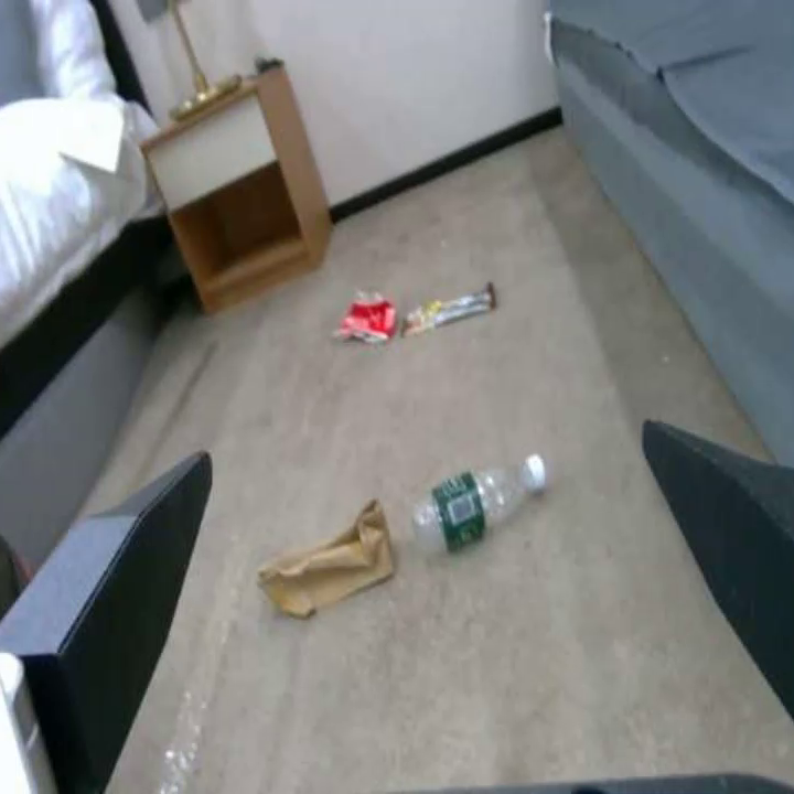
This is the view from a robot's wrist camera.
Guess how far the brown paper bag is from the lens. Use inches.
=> 28.5
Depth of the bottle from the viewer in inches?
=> 26.9
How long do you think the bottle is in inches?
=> 7.0
